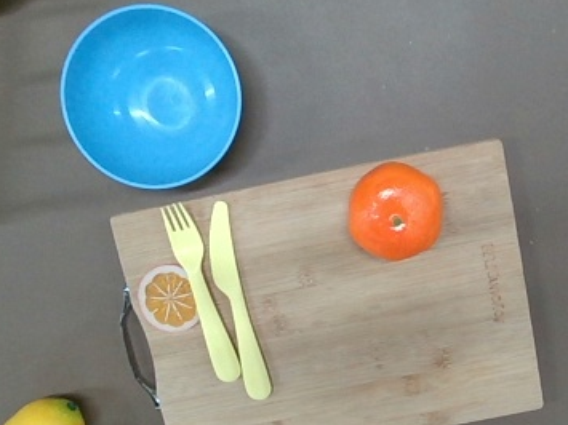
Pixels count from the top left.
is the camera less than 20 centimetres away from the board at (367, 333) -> No.
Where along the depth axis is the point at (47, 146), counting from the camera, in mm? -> Approximately 546 millimetres.
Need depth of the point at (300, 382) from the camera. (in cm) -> Approximately 53.4 centimetres.
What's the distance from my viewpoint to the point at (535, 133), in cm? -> Approximately 49.4 centimetres.
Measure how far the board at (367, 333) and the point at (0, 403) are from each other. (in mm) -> Approximately 338 millimetres.
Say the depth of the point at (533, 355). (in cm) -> Approximately 50.4 centimetres.
